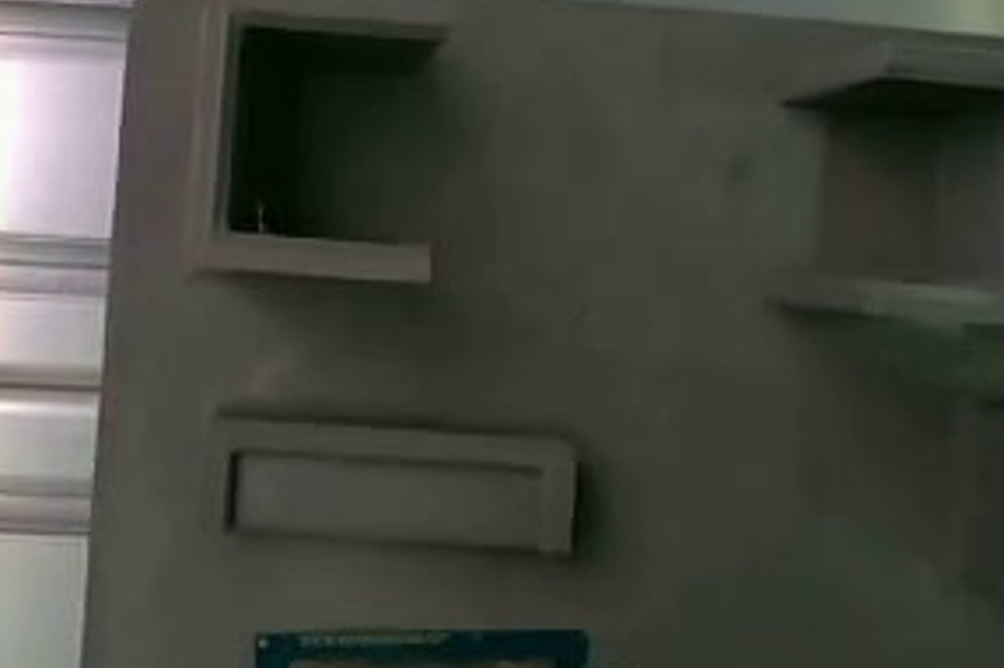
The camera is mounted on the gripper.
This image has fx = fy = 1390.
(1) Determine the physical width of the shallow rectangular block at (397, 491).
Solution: Roughly 1.9cm
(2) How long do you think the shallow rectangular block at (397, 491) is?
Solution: Roughly 5.5cm
